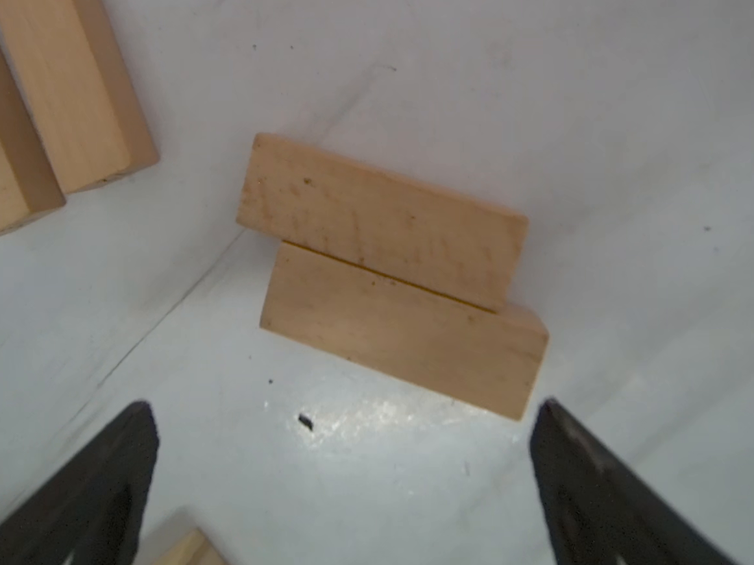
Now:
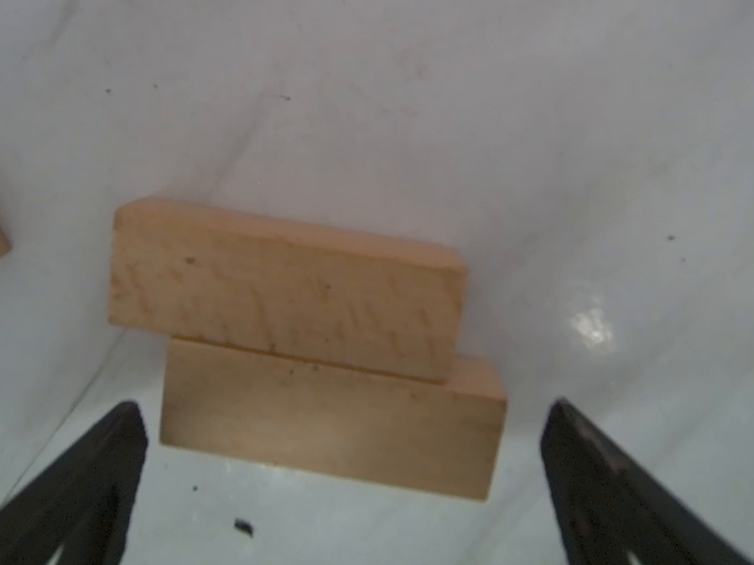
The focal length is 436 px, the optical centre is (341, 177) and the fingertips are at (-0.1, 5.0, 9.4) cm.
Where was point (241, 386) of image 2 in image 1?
[331, 289]
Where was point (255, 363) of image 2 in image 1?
[346, 272]
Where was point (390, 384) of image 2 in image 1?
[452, 306]
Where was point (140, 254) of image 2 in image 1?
[269, 171]
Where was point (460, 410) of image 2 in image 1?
[508, 337]
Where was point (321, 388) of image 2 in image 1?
[395, 300]
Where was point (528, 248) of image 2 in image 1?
[576, 220]
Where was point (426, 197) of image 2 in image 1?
[497, 163]
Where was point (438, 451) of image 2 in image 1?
[485, 369]
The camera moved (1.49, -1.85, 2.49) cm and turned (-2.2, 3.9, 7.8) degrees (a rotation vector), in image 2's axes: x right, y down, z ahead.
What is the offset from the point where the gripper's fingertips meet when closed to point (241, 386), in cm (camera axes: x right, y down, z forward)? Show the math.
Match in image 1: (331, 289)
Lens distortion: small
Without the rotation = (331, 289) rotated by (2.2, -3.9, -7.8) degrees = (316, 274)
Shift in y = 274 − 386 = -112 px
Pixels from centre = 274 − 177 = 97 px
Depth = (focal length × move down − pixels from centre × move ahead) ÷ shift = (436 × (-1.85) − 97 × 2.49) ÷ (-112) = (-806.6 − 241.53) ÷ (-112) = -1048.13 ÷ (-112) = 9.4 cm
Right of the camera ≈ -2.2 cm
Down from the camera ≈ 4.2 cm
From the fingertips = (right, down, depth) − fingertips = (-2.2, 4.2, 9.4) − (-0.1, 5.0, 9.4) = (-2.1, -0.8, 0.0) cm
Between the fingers? maybe
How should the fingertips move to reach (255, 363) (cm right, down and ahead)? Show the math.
Match in image 1: (346, 272)
Lens distortion: small
Without the rotation = (346, 272) rotated by (2.2, -3.9, -7.8) degrees = (328, 255)
Shift in y = 255 − 363 = -108 px
Pixels from centre = 255 − 177 = 78 px
Depth = (focal length × move down − pixels from centre × move ahead) ÷ shift = (436 × (-1.85) − 78 × 2.49) ÷ (-108) = (-806.6 − 194.22) ÷ (-108) = -1000.82 ÷ (-108) = 9.3 cm
Right of the camera ≈ -1.8 cm
Down from the camera ≈ 3.7 cm
From the fingertips = (right, down, depth) − fingertips = (-1.8, 3.7, 9.3) − (-0.1, 5.0, 9.4) = (-1.7, -1.3, -0.1) cm
Between the fingers? maybe
